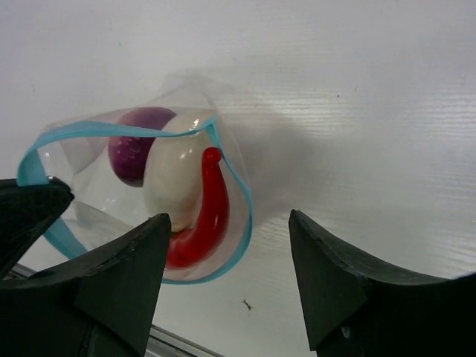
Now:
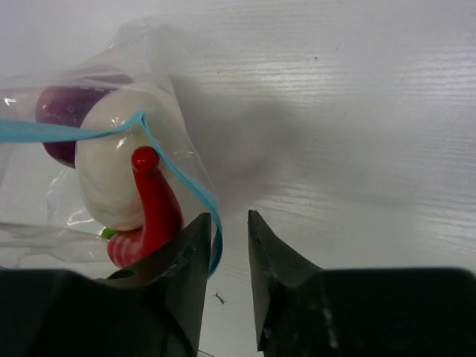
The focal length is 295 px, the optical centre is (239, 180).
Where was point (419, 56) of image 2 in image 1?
[423, 96]
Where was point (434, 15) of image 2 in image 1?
[433, 66]
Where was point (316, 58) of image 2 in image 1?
[338, 96]
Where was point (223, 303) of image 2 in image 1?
[250, 309]
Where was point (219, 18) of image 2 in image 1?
[259, 63]
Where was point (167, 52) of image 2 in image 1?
[213, 88]
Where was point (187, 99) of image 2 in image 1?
[227, 126]
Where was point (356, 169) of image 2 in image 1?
[372, 187]
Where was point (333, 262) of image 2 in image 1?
hidden
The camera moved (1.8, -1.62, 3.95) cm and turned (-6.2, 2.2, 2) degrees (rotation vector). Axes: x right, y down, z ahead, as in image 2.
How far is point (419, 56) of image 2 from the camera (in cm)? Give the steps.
Match in image 1: (423, 96)
Lens distortion: small
Without the rotation = (423, 96) rotated by (6.2, -2.2, -2) degrees = (411, 56)
Parallax in x = 411 − 419 = -8 px, too small to triangulate
Depth by eye ≈ 17.0 cm
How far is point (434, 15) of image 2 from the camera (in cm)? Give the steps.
Match in image 1: (433, 66)
Lens distortion: small
Without the rotation = (433, 66) rotated by (6.2, -2.2, -2) degrees = (422, 24)
Parallax in x = 422 − 434 = -12 px
Pixels from centre = 422 − 239 = 183 px
Depth = (focal length × move right − pixels from centre × move ahead) / parallax = (295 × 1.8 − 183 × 3.95) / (-12) = (531 − 722.85) / (-12) = -191.85 / (-12) = 16.0 cm
